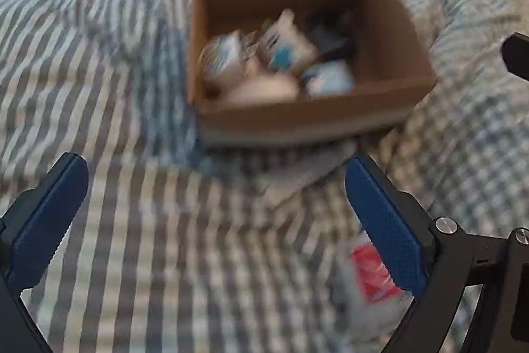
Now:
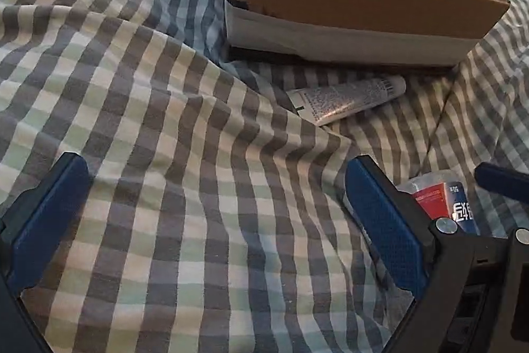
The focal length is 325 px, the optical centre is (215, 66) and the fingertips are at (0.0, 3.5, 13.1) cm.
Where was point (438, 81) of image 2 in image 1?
[386, 137]
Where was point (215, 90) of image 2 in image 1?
[198, 197]
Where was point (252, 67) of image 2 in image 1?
[226, 158]
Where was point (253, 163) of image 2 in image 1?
[231, 245]
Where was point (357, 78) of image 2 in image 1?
[312, 151]
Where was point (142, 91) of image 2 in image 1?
[148, 220]
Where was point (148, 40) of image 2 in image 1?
[144, 173]
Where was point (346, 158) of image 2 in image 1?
[302, 225]
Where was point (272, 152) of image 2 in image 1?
[245, 232]
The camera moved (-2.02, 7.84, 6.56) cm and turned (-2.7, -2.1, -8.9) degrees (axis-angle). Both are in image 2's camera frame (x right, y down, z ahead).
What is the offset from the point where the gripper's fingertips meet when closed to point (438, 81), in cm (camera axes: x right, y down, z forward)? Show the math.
Same point in image 1: (386, 137)
Lens distortion: too large to triangulate
Estimated depth ≈ 24.4 cm
Right of the camera ≈ 20.2 cm
Down from the camera ≈ 1.4 cm
Offset = (right, down, depth) − fingertips = (20.2, 1.4, 24.4) − (0.0, 3.5, 13.1) = (20.2, -2.1, 11.3) cm
Between the fingers? no
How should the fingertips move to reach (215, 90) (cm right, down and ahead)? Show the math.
Same point in image 1: (198, 197)
Lens distortion: too large to triangulate
Estimated depth ≈ 19.4 cm
Right of the camera = (x − centre x) × depth ÷ focal length = (215 − 215) × 19.4 ÷ 325 = 0.0 cm
Down from the camera = (y − centre y) × depth ÷ focal length = (90 − 66) × 19.4 ÷ 325 = 1.4 cm
Offset = (right, down, depth) − fingertips = (0.0, 1.4, 19.4) − (0.0, 3.5, 13.1) = (0.0, -2.1, 6.3) cm
Between the fingers? no
